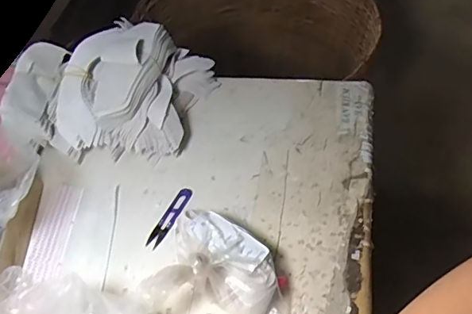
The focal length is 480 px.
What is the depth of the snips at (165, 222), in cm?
69.6
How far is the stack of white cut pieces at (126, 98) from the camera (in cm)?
75.9
